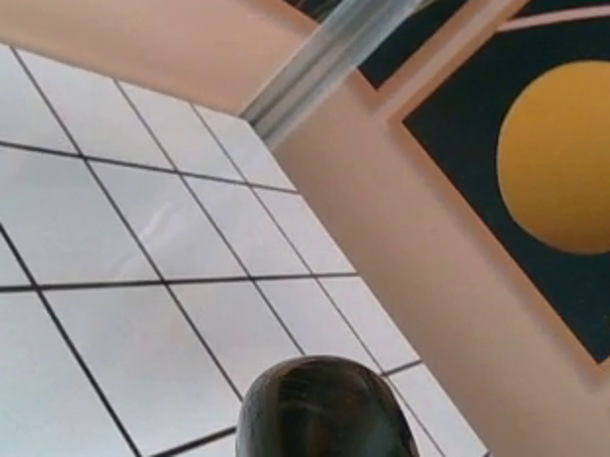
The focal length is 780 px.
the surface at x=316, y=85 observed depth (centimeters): 82
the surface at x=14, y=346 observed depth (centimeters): 34
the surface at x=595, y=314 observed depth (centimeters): 70
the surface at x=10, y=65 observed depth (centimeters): 51
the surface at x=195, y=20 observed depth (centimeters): 68
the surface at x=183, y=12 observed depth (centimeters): 66
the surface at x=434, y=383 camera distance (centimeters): 68
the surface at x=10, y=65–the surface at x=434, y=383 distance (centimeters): 42
